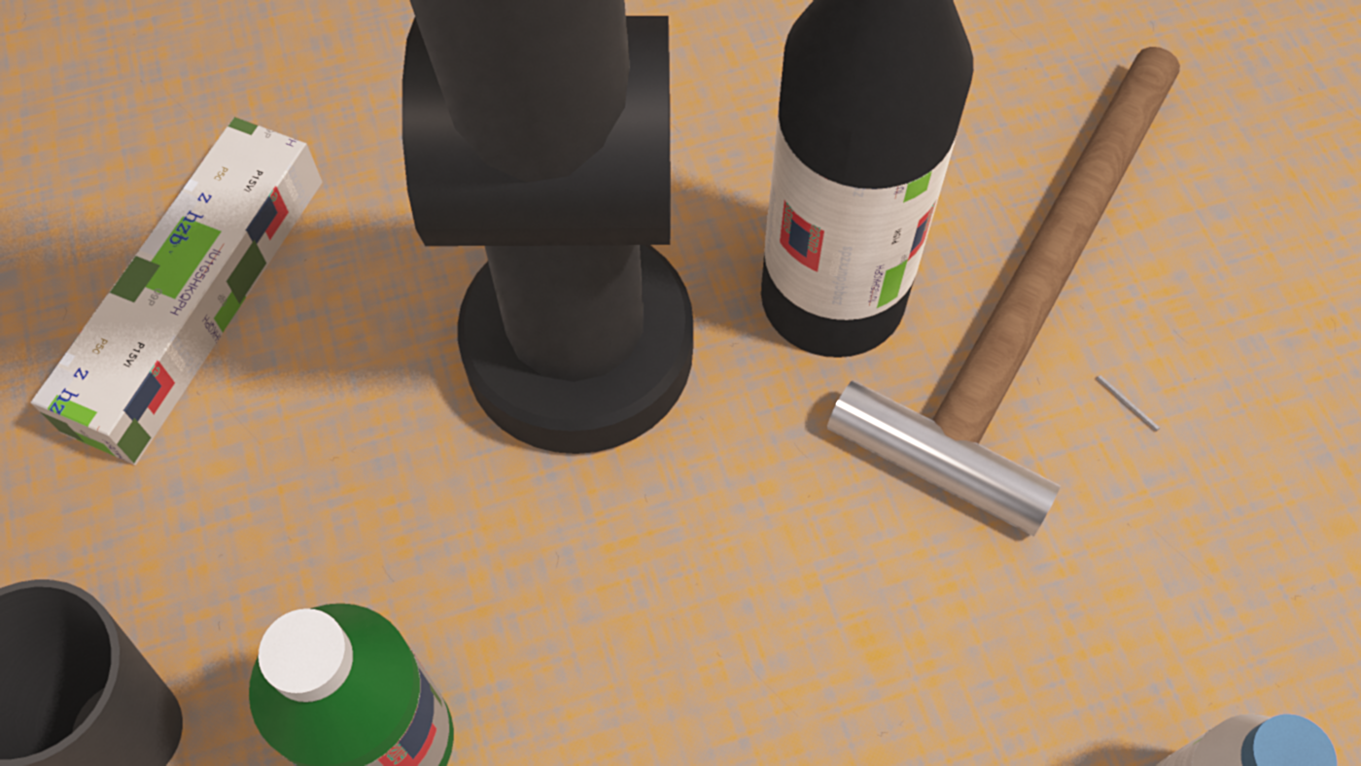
From this vantage point, how far off is the hammer at pixel (1013, 328)? (in centimeters)
That's 67.7 cm.
Say how far the box at pixel (180, 292) is from the bottle at pixel (346, 692). (in centimeters)
Roughly 26.9 cm in a straight line.
Looking at this photo, would you say the point at (1312, 760) is nearer to the camera than the box at pixel (180, 292)? Reply YES or NO.
YES
what is distance of the point at (1162, 578) to the camera
(in centimeters)
It's roughly 64.6 cm from the lens.
From where the camera sits, does the point at (277, 177) lie nearer than the bottle at pixel (346, 692)? Reply YES or NO.
NO
Give the depth of the point at (409, 311) relative to the camera. (in centimeters)
Roughly 71.1 cm from the viewpoint.
Which has the larger depth value, the point at (212, 208) or the point at (903, 197)?
The more distant is the point at (212, 208).
